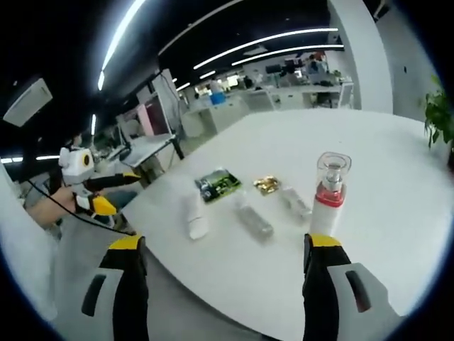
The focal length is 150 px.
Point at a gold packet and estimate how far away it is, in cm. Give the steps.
Position in the image: (267, 185)
Edges: (257, 188), (278, 181)
Span in the image = sqrt((278 - 257)**2 + (188 - 181)**2) = 22 px
True span ~ 5.8 cm
Distance = focal length * true span / span in the image = 150 * 5.8 / 22 = 39.5 cm
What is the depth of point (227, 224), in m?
0.322
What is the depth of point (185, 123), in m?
3.811
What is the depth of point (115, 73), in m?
0.567
